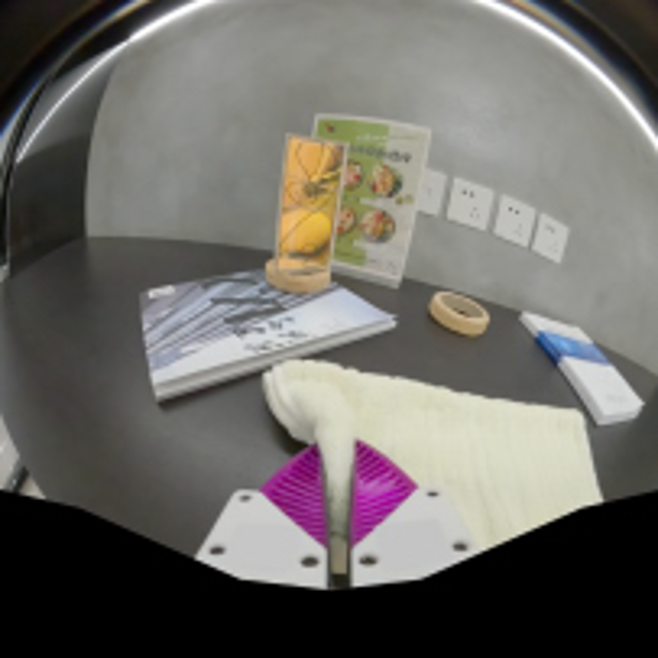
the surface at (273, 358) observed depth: 28.0 cm
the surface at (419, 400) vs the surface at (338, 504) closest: The surface at (338, 504)
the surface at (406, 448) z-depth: 18.8 cm
